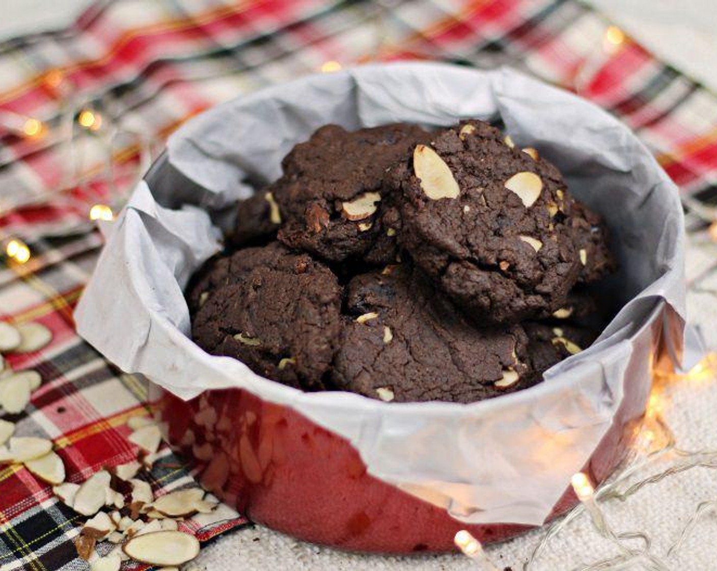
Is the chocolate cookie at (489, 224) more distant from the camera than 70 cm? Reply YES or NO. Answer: NO
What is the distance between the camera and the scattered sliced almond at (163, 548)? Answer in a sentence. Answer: It's about 43.1 cm away.
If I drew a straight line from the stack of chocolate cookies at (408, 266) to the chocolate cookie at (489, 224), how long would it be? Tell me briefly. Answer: roughly 3.0 cm
